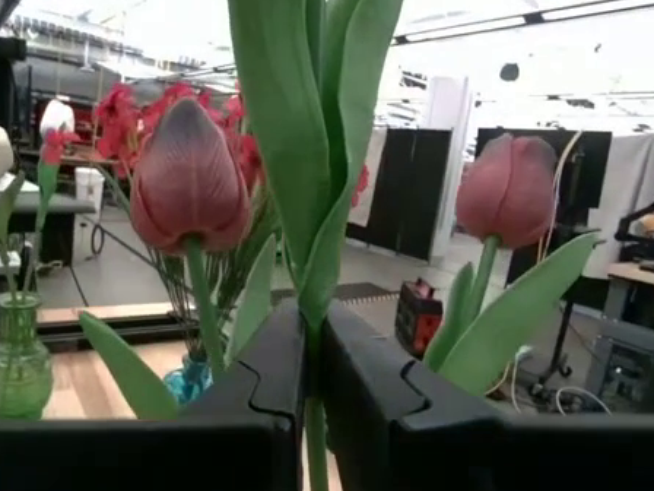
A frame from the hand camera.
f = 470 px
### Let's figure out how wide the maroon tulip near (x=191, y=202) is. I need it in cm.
approximately 3.0cm

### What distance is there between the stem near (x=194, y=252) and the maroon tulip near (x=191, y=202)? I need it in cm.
approximately 1.6cm

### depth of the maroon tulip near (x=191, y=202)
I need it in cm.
approximately 12.4cm

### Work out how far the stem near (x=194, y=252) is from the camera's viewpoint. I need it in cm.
approximately 13.3cm

